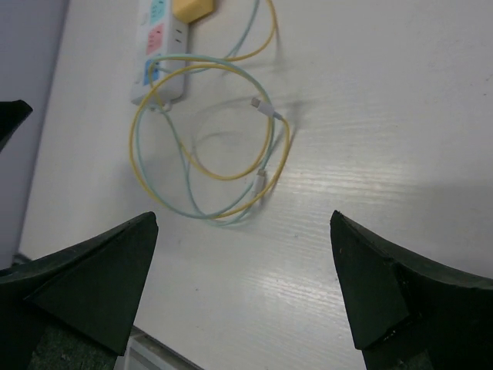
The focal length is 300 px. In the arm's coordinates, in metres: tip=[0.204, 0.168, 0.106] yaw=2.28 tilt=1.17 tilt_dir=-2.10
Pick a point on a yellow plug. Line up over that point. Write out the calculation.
Yellow plug: at (187, 11)
Going straight down, the gripper lands at: (331, 227)
Gap right in the image ≈ -0.160 m
Gap up in the image ≈ 0.259 m
Image right, in the arm's axes = (cos(yaw), sin(yaw)) = (cos(2.28), sin(2.28)) = (-0.651, 0.759)
Image up, in the arm's axes = (-sin(yaw), cos(yaw)) = (-0.759, -0.651)
Move = gap right × image right + gap up × image up = -0.160 × (-0.651, 0.759) + 0.259 × (-0.759, -0.651) = (-0.092, -0.290) m
Goal = tip + move = (0.204, 0.168) + (-0.092, -0.290) = (0.112, -0.122) m
Distance to move = √((-0.092)² + (-0.290)²) = 0.304 m
Lined up before the move (within 0.02 m)? 0.304 ≥ 0.02, so no
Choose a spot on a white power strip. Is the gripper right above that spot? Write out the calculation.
White power strip: at (162, 34)
Going straight down, the gripper lands at: (331, 227)
Gap right in the image ≈ -0.195 m
Gap up in the image ≈ 0.238 m
Image right, in the arm's axes = (cos(yaw), sin(yaw)) = (cos(2.28), sin(2.28)) = (-0.651, 0.759)
Image up, in the arm's axes = (-sin(yaw), cos(yaw)) = (-0.759, -0.651)
Move = gap right × image right + gap up × image up = -0.195 × (-0.651, 0.759) + 0.238 × (-0.759, -0.651) = (-0.054, -0.303) m
Goal = tip + move = (0.204, 0.168) + (-0.054, -0.303) = (0.150, -0.135) m
Distance to move = √((-0.054)² + (-0.303)²) = 0.308 m
Lined up (within 0.02 m)? 0.308 ≥ 0.02, so no
